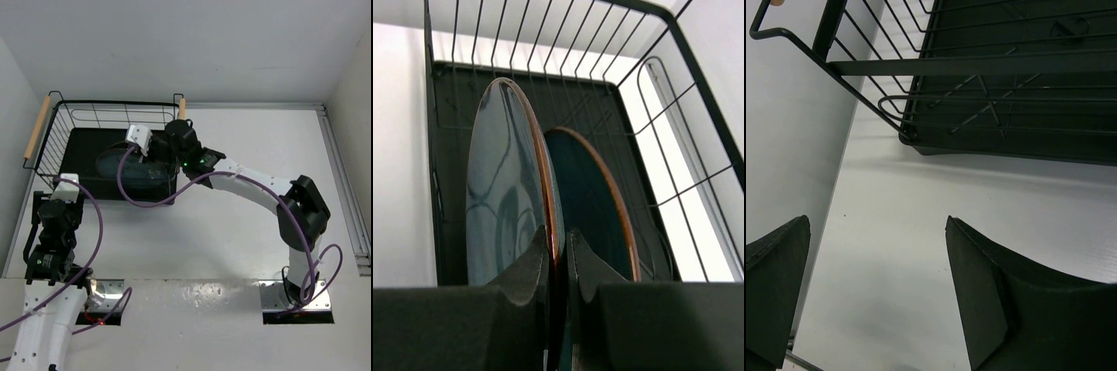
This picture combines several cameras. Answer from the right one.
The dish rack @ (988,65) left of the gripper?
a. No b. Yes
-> a
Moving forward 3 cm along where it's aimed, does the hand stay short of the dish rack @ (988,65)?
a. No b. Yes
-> b
